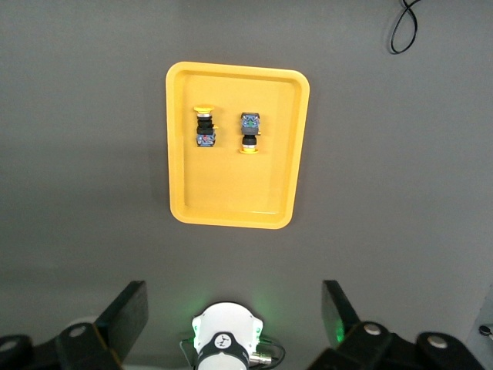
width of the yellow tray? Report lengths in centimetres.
27
